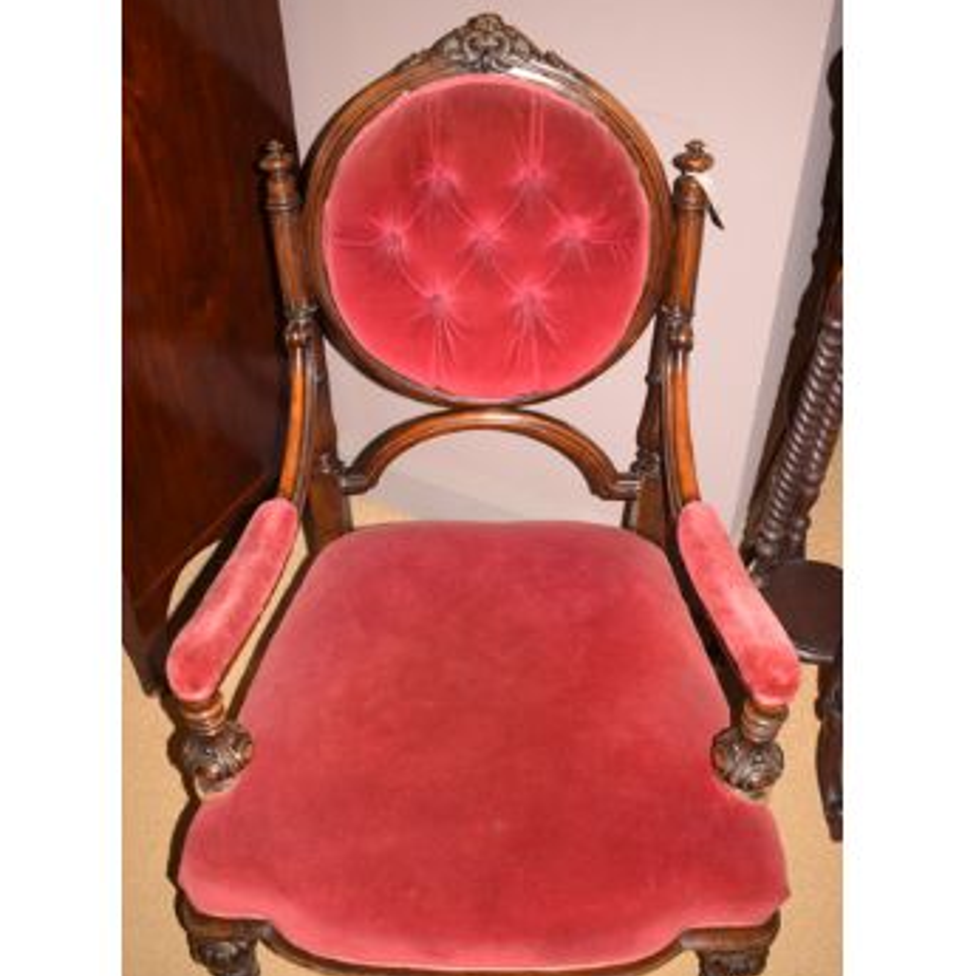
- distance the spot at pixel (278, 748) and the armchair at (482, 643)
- 0.9 feet.
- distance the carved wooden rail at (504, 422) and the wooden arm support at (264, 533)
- 1.2 feet.
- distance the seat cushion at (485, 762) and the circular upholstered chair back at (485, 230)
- 2.0 feet.
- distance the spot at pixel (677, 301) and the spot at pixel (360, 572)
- 1.6 feet.
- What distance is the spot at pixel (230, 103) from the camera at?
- 6.2 feet.
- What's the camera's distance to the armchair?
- 4.8 feet.
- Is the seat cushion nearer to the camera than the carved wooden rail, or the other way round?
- The seat cushion.
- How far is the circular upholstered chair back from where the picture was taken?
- 4.9 feet.
